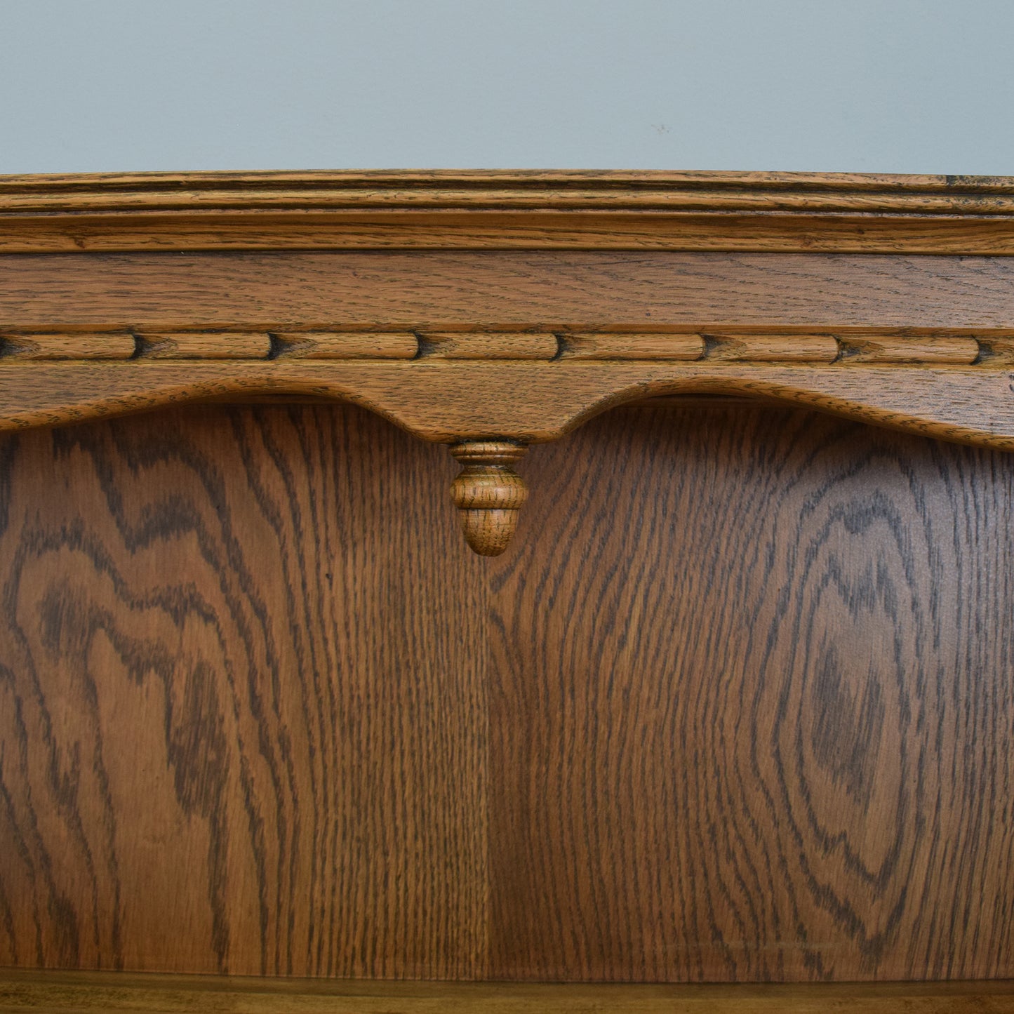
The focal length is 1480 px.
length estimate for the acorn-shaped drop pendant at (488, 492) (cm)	4.9
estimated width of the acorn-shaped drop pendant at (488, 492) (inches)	1.3
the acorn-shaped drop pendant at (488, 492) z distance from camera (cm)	62.6
